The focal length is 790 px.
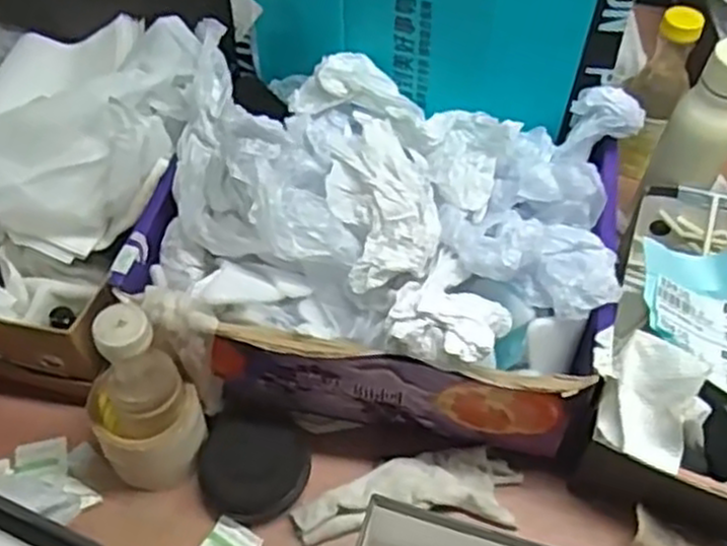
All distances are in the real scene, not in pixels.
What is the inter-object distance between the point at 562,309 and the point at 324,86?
29.7cm

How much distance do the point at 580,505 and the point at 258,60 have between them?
521mm

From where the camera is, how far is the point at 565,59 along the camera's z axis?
69.9cm

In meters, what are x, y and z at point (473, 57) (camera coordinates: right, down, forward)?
(0.098, -0.194, 0.711)

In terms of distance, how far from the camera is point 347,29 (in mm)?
747

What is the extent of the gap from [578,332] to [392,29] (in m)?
0.321

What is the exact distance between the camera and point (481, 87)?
0.733 m

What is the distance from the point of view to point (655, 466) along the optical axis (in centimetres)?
60.9

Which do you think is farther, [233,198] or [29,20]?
[29,20]

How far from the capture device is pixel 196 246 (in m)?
0.679

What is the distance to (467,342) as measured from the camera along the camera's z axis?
0.571m

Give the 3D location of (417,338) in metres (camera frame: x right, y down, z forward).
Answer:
(0.040, 0.048, 0.587)

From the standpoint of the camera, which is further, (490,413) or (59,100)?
(59,100)

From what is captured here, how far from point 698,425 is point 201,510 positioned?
16.13 inches

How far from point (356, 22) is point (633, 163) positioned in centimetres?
35.3

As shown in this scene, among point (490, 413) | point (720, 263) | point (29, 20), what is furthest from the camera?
point (29, 20)

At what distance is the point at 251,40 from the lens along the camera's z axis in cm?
78.3

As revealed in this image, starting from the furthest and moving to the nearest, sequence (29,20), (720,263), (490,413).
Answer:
(29,20) > (720,263) > (490,413)

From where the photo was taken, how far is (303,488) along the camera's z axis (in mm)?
688

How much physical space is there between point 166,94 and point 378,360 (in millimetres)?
332

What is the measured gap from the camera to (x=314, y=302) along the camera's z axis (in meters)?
0.677

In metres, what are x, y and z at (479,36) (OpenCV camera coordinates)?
(0.101, -0.206, 0.689)
